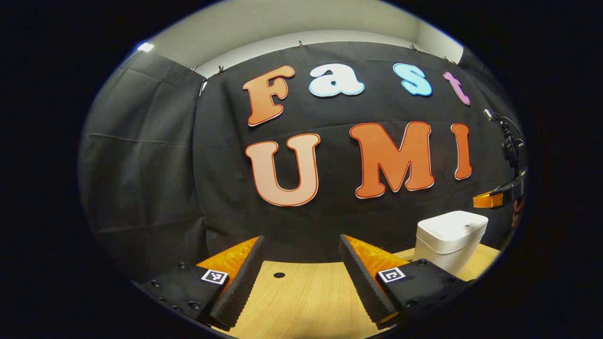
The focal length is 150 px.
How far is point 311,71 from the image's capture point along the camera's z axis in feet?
1.709

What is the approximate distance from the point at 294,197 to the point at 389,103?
0.573m

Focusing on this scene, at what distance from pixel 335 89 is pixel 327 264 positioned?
0.874m

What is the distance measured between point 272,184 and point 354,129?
0.403 metres

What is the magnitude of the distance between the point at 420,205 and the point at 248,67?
3.743ft

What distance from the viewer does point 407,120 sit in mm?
440

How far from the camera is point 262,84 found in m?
0.586

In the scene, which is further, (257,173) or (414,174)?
(257,173)

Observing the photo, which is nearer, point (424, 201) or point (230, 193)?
point (424, 201)

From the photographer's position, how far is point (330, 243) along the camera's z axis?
583mm

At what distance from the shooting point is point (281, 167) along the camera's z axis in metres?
0.599

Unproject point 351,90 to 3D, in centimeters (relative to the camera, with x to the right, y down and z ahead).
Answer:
(19.8, -37.0, 48.4)

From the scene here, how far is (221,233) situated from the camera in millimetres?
666

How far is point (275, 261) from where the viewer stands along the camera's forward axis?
0.654m

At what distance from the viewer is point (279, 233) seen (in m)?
0.631

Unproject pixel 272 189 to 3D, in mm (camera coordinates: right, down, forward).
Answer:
(-118, 74, 613)

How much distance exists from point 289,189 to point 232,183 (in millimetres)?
282

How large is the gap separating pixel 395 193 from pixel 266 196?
1.711 feet

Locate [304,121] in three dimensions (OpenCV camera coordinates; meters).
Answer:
(0.015, -0.230, 0.550)

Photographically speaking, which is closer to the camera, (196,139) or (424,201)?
(424,201)

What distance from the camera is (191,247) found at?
54.6cm
